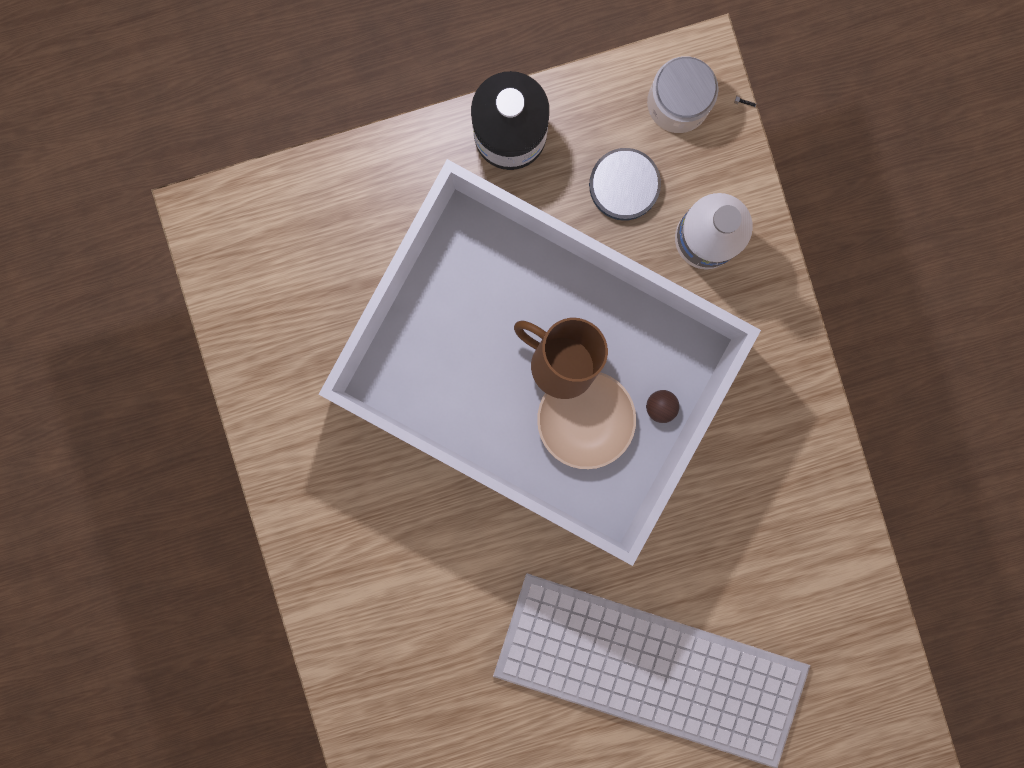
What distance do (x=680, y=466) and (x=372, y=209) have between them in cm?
51.8

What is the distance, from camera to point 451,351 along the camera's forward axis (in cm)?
304.2

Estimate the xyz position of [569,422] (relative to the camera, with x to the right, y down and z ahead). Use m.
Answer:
(0.069, 0.046, 3.037)

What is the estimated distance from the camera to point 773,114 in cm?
397.8

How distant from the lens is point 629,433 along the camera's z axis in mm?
3017

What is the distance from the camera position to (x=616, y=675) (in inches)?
119.15

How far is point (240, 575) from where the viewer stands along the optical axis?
3969 millimetres

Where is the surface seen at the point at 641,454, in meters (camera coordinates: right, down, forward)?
(0.156, 0.085, 3.040)

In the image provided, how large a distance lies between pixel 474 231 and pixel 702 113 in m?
0.322

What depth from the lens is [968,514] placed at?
3.971 metres

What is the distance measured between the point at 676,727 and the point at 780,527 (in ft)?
0.887

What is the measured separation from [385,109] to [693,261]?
111.6 cm

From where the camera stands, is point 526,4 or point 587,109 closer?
point 587,109

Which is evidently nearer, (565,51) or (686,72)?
(686,72)

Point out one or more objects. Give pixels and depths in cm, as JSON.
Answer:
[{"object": "can", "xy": [625, 184], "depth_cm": 301.2}, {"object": "jar", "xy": [682, 94], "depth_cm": 290.6}]

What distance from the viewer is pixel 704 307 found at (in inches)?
111.23

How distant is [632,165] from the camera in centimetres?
301.2
